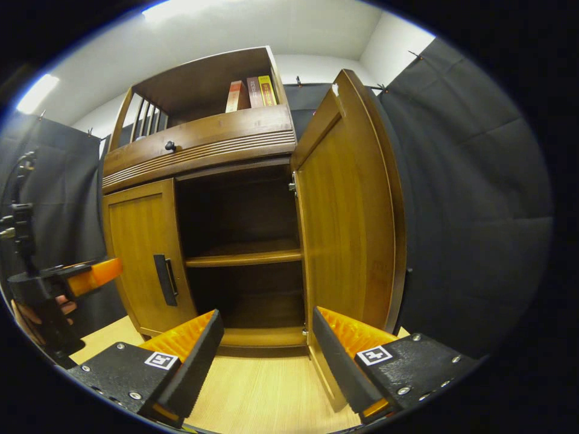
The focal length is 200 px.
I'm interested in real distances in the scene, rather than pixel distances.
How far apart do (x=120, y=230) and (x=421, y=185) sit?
1318 millimetres

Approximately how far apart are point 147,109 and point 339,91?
3.077ft

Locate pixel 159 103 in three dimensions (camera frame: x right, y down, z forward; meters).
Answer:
(-0.612, -0.659, 0.639)

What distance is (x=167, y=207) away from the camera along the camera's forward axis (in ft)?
1.281

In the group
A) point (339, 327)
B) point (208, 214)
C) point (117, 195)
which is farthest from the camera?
point (208, 214)

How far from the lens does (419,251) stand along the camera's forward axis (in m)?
0.898

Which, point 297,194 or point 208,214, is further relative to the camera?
point 208,214

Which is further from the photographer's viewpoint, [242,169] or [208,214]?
[208,214]

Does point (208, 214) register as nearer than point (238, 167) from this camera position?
No

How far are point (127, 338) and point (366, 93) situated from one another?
1.004 m

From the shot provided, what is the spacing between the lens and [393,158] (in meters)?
0.105

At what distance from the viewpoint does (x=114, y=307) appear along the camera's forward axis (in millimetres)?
691

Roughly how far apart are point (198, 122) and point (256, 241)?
49.2cm

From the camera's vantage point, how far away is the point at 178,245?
15.57 inches

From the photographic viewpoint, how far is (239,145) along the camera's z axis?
0.392 metres

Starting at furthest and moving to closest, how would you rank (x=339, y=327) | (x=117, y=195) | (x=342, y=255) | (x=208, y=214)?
1. (x=208, y=214)
2. (x=117, y=195)
3. (x=342, y=255)
4. (x=339, y=327)

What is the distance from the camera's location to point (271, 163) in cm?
40.5

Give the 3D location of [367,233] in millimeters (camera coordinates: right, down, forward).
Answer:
(58, 13, 135)

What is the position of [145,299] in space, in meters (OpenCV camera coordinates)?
(-0.406, 0.273, 0.393)

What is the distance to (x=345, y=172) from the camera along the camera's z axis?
16.0 cm

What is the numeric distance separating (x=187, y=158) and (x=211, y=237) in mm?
474

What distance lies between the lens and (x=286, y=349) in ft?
1.590

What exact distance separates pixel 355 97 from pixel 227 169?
0.349 meters
